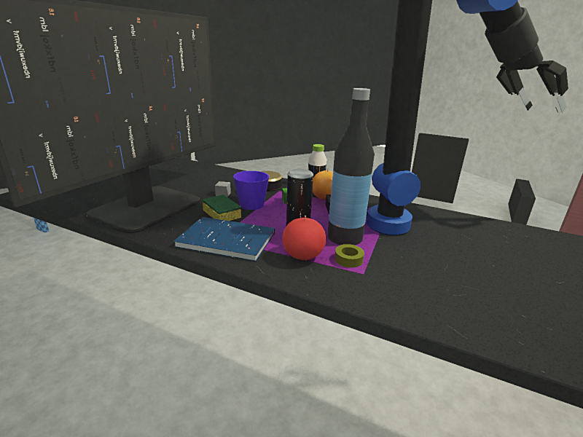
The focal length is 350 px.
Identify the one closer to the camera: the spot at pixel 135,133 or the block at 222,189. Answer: the spot at pixel 135,133
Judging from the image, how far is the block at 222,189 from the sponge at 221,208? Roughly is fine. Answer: 0.14 m
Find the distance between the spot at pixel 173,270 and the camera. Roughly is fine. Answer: 2.18 m
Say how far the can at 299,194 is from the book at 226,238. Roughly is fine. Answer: 0.17 m
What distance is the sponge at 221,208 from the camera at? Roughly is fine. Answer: 0.80 m
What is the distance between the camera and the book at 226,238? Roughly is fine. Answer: 0.71 m
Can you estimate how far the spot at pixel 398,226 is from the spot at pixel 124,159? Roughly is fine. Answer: 0.61 m
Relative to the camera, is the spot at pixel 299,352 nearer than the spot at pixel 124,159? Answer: nope
